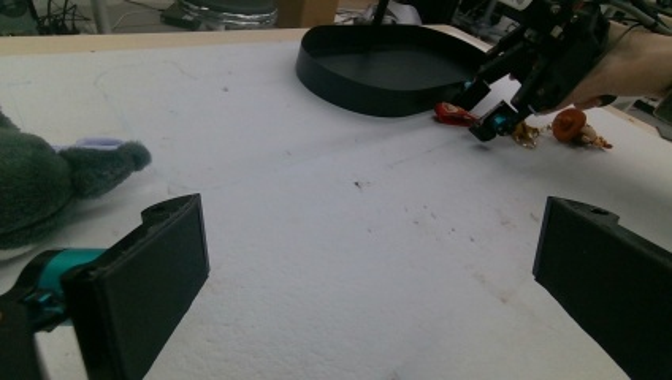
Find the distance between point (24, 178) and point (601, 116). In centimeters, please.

About 63.4 cm.

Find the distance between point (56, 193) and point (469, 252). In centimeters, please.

About 23.1 cm.

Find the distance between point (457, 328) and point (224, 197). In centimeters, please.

About 15.6 cm.

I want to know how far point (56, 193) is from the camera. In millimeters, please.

About 151 mm.

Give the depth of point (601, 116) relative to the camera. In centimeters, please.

About 49.6 cm.

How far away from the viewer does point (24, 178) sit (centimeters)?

About 14.1 cm.

